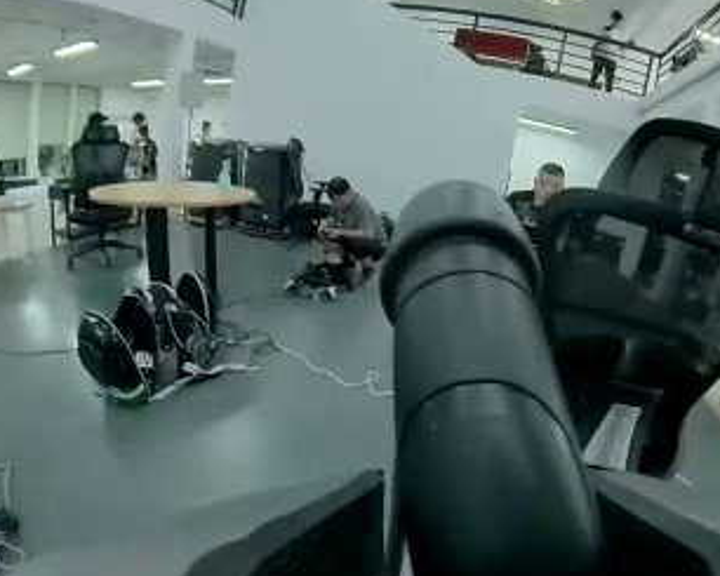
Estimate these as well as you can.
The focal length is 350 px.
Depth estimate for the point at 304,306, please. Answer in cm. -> 265.7 cm
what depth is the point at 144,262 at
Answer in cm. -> 327.0 cm
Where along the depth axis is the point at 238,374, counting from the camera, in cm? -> 180.1 cm
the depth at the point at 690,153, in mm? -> 379 mm
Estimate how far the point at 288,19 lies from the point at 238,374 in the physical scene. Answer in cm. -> 472.9 cm
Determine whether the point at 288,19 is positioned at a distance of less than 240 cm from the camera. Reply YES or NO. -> NO
